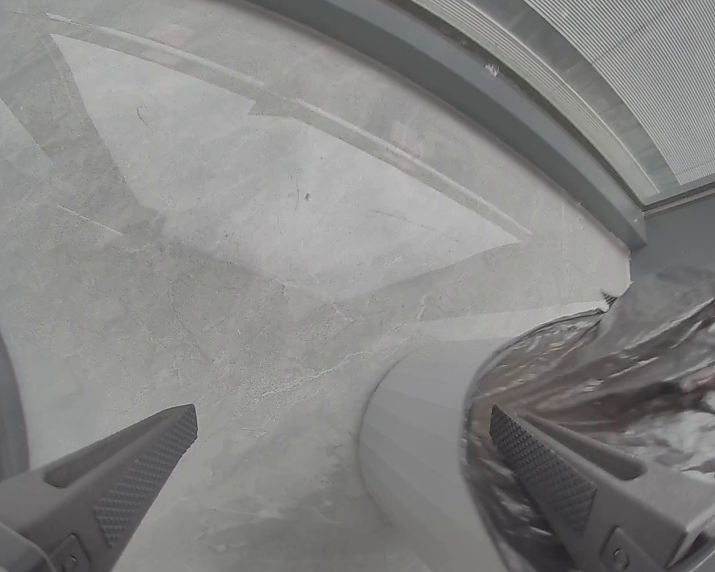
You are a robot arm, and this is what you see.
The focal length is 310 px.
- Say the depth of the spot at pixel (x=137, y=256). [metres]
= 0.210
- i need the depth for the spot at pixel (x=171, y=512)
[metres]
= 0.194
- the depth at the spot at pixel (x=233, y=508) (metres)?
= 0.215
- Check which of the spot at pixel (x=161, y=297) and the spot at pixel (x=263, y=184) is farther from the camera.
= spot at pixel (x=263, y=184)
